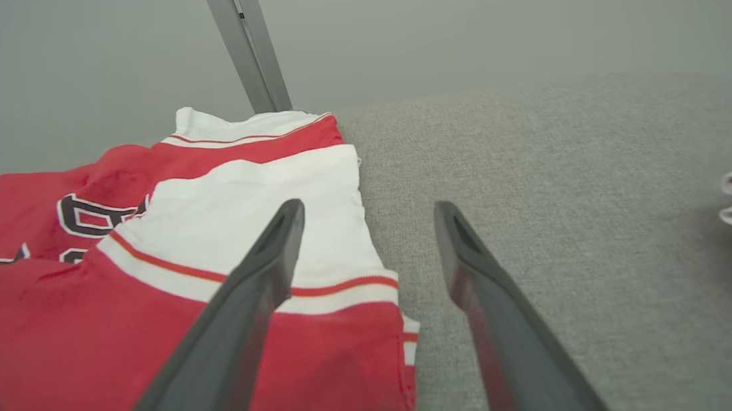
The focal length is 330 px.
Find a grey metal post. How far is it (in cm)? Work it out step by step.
Location: (236, 23)
Edge pixels: (220, 31), (263, 18)
Apparent span = sqrt((263 - 220)^2 + (31 - 18)^2) = 45 px
Physical span ≈ 7.5 cm
Depth = focal length * physical span / apparent span = 330 * 7.5 / 45 = 55.0 cm
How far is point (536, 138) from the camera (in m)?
0.223
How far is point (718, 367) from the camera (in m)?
0.109
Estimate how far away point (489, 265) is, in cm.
8.0
